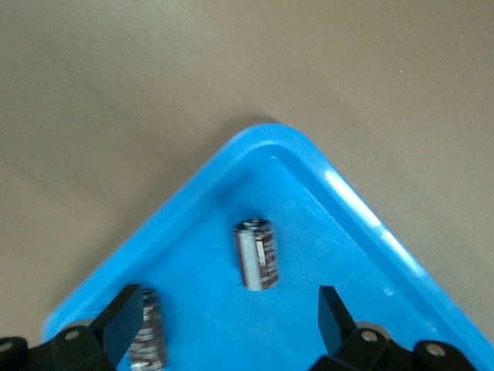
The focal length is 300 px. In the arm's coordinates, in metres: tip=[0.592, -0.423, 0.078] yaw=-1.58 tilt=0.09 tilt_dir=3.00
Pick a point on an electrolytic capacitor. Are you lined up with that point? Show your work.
Electrolytic capacitor: at (256, 253)
Going straight down, the gripper lands at: (236, 259)
Gap right in the picture ≈ 0.015 m
Gap up in the picture ≈ 0.005 m
Picture right, in the arm's axes = (cos(yaw), sin(yaw)) = (cos(-1.58), sin(-1.58)) = (-0.009, -1.000)
Picture up, in the arm's axes = (-sin(yaw), cos(yaw)) = (1.000, -0.009)
Move = gap right · picture right + gap up · picture up = 0.015 · (-0.009, -1.000) + 0.005 · (1.000, -0.009) = (0.005, -0.015) m
Target = tip + move = (0.592, -0.423) + (0.005, -0.015) = (0.597, -0.438) m
Distance to move = √(0.005² + (-0.015)²) = 0.016 m
Lined up (within 0.02 m)? 0.016 < 0.02, so yes
